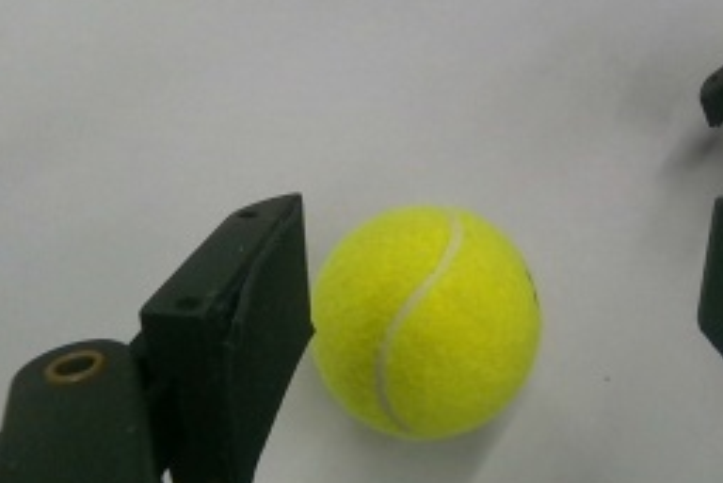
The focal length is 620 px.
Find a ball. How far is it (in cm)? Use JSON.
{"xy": [427, 320], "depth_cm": 14.8}
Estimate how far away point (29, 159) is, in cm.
20.3
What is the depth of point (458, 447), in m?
0.198
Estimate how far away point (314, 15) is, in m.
0.277
